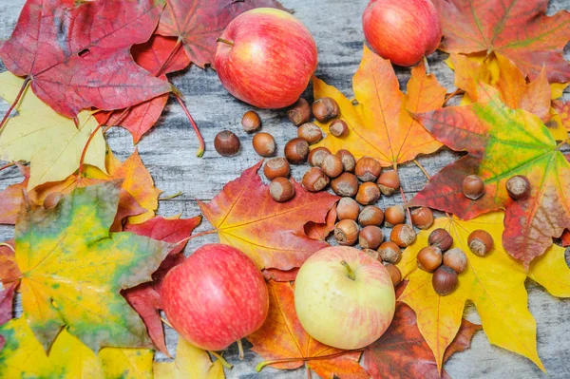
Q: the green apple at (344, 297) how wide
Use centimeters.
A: 7.1 cm
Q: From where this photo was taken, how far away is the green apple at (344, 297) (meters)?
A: 0.572 m
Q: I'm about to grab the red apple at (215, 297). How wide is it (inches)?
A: 2.8 in
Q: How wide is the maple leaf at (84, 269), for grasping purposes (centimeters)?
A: 10.7 cm
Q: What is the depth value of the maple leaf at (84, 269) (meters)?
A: 0.576 m
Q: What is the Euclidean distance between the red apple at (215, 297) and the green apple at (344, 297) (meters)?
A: 0.089 m
